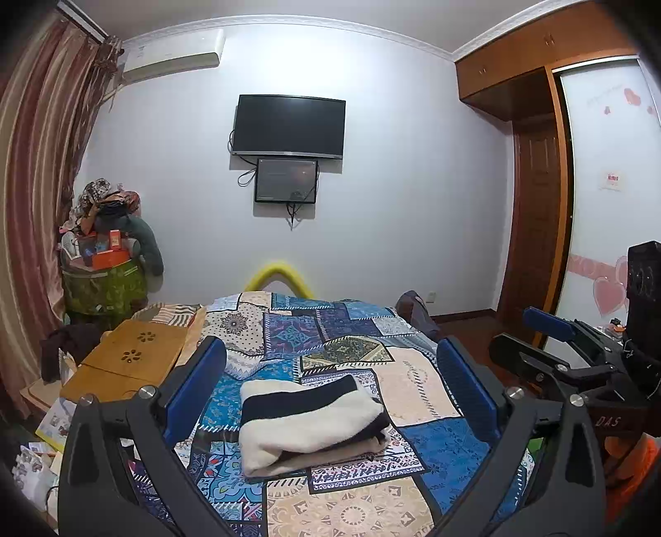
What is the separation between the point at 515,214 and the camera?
1.962 meters

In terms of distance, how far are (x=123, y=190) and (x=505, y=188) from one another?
3.314 meters

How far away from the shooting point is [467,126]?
178.6cm

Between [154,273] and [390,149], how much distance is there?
6.321 ft

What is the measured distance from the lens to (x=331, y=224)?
1.745m

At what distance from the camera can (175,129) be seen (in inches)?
53.13

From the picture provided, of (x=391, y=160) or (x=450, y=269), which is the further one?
(x=450, y=269)

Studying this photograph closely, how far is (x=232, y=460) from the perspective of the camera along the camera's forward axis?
1.063 ft

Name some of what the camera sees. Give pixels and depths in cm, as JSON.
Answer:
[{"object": "wardrobe", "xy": [537, 207], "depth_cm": 167.4}, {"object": "wooden lap table", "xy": [128, 359], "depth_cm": 56.8}, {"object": "patchwork bedspread", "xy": [322, 331], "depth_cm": 87.0}]

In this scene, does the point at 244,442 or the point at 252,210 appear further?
the point at 252,210

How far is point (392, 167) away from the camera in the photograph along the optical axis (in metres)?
1.740

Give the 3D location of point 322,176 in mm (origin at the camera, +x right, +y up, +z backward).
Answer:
(-61, 614, -1652)

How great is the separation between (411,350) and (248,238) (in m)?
1.324

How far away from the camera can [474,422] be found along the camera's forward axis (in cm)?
7.2

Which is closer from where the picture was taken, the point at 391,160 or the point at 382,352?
the point at 382,352

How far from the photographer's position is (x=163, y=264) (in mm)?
1539

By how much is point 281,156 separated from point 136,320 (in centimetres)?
126.8

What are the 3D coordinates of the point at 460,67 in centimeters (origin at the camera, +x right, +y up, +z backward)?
(118.4, 183.3, -155.6)
